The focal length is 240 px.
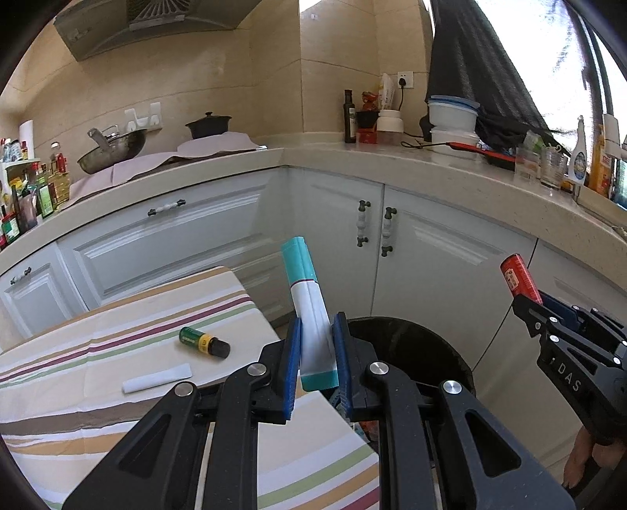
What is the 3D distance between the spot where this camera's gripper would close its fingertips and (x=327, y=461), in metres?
0.134

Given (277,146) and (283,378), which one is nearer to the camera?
(283,378)

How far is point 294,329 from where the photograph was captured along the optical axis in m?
0.108

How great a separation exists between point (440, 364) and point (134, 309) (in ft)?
1.753

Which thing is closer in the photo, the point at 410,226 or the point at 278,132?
the point at 410,226

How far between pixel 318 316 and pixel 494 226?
0.373 meters

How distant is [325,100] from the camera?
2.605 ft

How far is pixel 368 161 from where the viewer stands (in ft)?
1.552

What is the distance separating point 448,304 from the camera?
459 millimetres

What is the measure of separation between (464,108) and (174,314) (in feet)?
2.981

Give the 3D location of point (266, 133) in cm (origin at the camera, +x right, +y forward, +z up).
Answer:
(-24.5, 103.2, 63.2)

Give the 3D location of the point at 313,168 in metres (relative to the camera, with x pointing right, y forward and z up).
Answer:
(-0.010, 0.672, 0.280)

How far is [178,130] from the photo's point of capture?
2.950 ft

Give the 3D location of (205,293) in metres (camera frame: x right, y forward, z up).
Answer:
(-0.184, 0.365, -0.050)

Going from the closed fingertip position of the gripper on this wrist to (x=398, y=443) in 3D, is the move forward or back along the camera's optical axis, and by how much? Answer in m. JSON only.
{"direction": "back", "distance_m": 0.086}

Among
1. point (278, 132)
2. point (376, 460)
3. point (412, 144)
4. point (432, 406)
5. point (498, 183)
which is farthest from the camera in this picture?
point (278, 132)

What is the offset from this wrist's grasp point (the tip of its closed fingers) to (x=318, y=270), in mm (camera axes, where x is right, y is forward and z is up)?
(5, 716, 9)

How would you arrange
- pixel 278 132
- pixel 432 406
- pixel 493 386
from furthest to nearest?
pixel 278 132 > pixel 493 386 > pixel 432 406

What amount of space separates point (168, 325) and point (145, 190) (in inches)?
17.25

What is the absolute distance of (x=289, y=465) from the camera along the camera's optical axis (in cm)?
14.9

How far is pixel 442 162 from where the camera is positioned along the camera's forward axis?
1.314 feet

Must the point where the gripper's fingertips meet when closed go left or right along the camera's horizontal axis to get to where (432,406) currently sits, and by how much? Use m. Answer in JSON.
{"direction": "right", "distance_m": 0.038}

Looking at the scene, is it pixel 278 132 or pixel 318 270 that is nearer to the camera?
pixel 318 270

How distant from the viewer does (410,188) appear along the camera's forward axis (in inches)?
16.48

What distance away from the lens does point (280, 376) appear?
7.6 cm

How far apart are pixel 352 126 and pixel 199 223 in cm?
69.4

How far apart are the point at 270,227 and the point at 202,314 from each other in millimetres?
559
